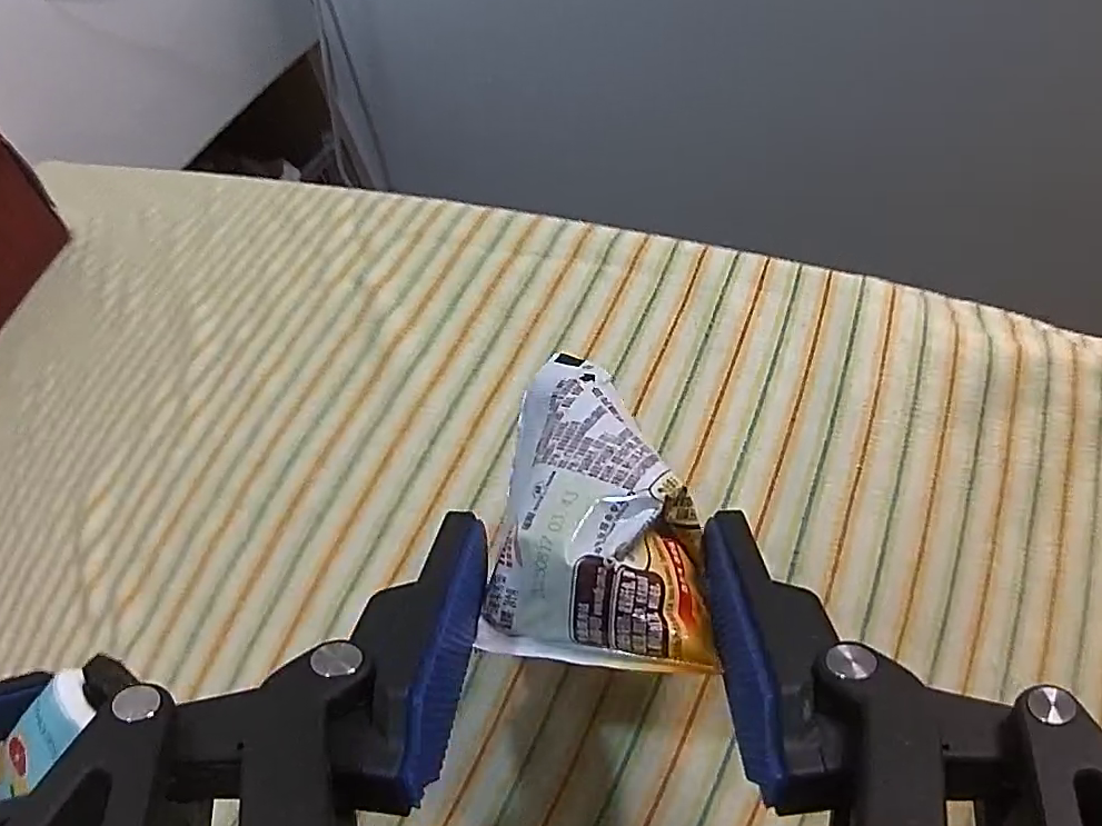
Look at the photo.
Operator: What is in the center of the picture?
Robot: It is a crumpled, shiny printed packet.
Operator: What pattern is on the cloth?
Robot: The cloth has orange and green stripes on a pale cream background.
Operator: Estimate the crumpled silver snack packet @ [589, 527]'s real width, not how big it looks in the image.
Robot: Roughly 1.3 inches.
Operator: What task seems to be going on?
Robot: The gripper seems to be picking up or holding a small packet over a covered surface.
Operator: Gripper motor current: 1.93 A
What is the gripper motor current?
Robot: 1.93 A
